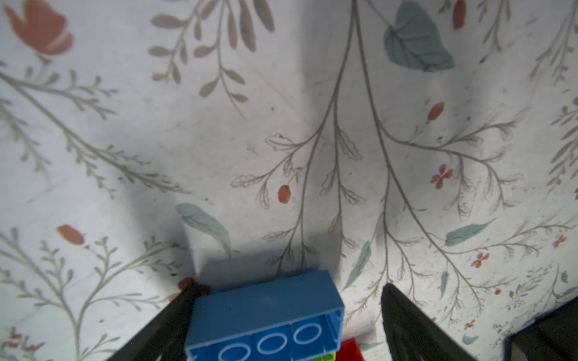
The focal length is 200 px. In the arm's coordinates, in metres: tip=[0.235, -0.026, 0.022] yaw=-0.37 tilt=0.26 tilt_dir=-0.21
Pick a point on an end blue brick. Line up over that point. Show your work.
End blue brick: at (265, 313)
Going straight down, the gripper lands at: (288, 294)
Error right in the picture ≈ -0.012 m
Error up in the picture ≈ 0.005 m (measured in the arm's xy plane; from this camera angle, the point appears below the landing spot)
Picture right, in the arm's axes = (cos(yaw), sin(yaw)) = (cos(-0.37), sin(-0.37)) = (0.932, -0.362)
Picture up, in the arm's axes = (-sin(yaw), cos(yaw)) = (0.362, 0.932)
Move = error right × picture right + error up × picture up = -0.012 × (0.932, -0.362) + 0.005 × (0.362, 0.932) = (-0.009, 0.009) m
New position = tip + move = (0.235, -0.026) + (-0.009, 0.009) = (0.226, -0.017) m
Length of the move = √((-0.009)² + 0.009²) = 0.013 m
Already lined up (within 0.02 m)? 0.013 < 0.02, so yes
